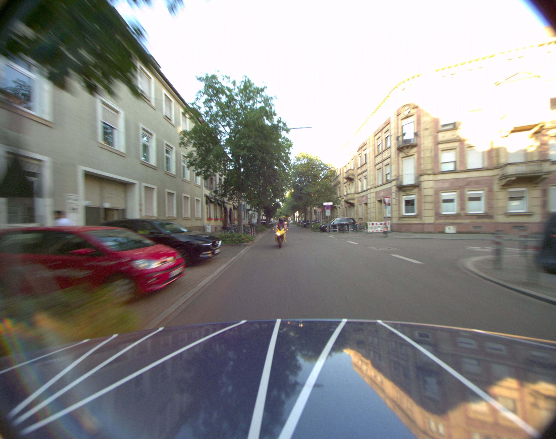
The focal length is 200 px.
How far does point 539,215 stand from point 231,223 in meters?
33.3

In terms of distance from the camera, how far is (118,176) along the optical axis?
10.4 metres

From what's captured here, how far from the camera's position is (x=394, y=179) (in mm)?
18766

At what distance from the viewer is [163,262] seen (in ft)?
14.3

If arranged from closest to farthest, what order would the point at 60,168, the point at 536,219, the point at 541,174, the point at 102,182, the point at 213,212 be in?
the point at 60,168, the point at 102,182, the point at 541,174, the point at 536,219, the point at 213,212

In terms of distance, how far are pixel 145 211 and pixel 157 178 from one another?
2.60 meters

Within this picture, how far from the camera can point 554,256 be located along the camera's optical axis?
4.85 meters

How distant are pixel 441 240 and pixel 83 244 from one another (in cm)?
1858

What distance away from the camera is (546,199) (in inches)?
555

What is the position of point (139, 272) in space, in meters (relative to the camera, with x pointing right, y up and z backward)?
(-2.83, -1.03, -3.95)

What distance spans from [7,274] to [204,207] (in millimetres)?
18924

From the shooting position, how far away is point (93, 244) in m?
3.92

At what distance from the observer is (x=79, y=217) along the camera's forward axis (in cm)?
836

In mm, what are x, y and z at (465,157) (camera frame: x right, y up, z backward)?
(15104, 5212, -15816)

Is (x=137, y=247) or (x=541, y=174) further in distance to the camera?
(x=541, y=174)

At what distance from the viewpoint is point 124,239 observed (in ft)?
15.7

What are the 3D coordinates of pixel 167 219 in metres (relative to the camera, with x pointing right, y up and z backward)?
(-8.44, 0.18, -14.83)

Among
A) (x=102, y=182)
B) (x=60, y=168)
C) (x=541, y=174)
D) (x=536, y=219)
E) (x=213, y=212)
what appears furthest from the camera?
(x=213, y=212)

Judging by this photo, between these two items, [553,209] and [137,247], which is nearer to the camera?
[137,247]

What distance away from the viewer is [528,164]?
13.6 meters

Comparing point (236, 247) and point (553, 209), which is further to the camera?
point (553, 209)

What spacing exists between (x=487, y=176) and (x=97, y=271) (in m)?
23.3

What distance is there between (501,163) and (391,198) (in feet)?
25.1
